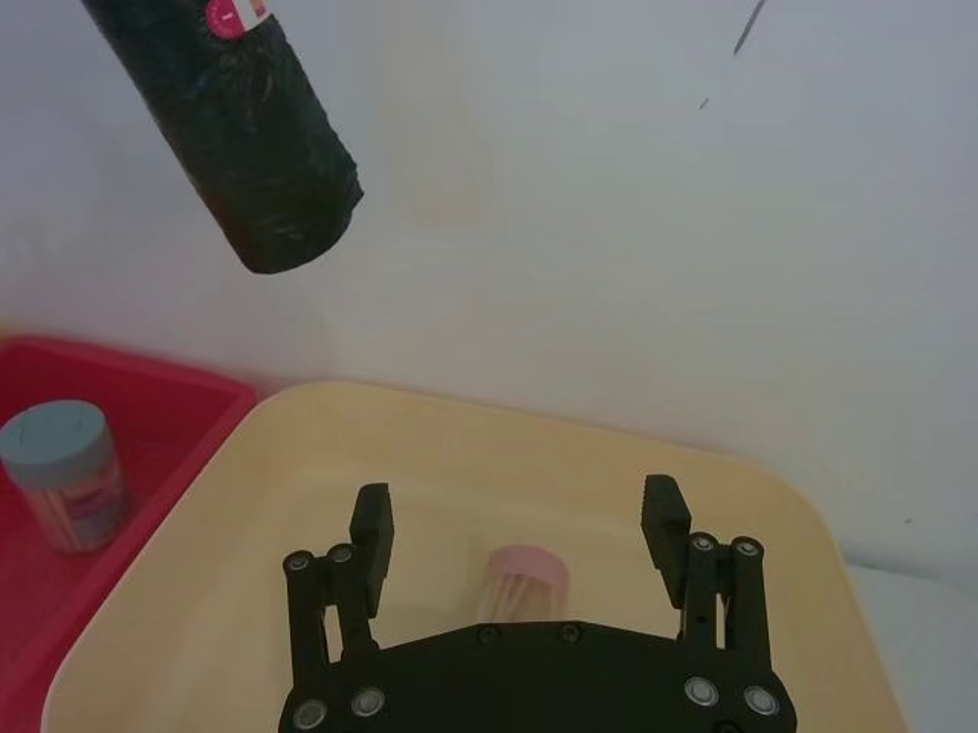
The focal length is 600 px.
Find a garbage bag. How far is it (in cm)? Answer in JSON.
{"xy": [245, 138], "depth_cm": 16.3}
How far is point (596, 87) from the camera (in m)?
0.280
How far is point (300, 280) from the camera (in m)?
0.361
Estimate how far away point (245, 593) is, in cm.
33.6
